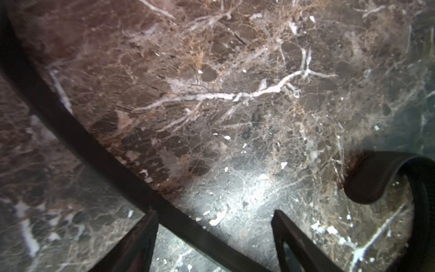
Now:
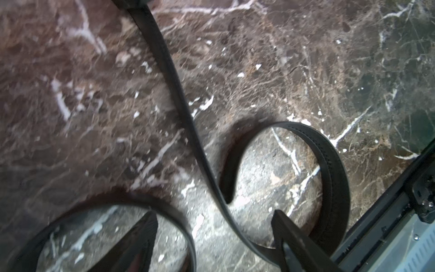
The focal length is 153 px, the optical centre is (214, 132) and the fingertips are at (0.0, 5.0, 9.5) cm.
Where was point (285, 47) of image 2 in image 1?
[316, 139]
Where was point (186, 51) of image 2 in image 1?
[198, 151]
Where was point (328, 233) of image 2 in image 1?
out of view
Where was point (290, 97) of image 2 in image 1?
[317, 200]
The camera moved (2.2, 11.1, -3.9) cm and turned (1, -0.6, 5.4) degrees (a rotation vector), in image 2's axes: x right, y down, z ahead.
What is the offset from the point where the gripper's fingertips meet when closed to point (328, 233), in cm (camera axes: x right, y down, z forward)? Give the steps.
Same point in image 1: out of view, so can't triangulate
Depth by eye ≈ 20.4 cm
Right of the camera ≈ 15.3 cm
Down from the camera ≈ 12.6 cm
From the fingertips = (right, down, depth) − fingertips = (15.3, 12.6, 20.4) − (0.0, 5.0, 9.5) = (15.3, 7.6, 10.9) cm
If I closed now, would that point be between the fingertips? no
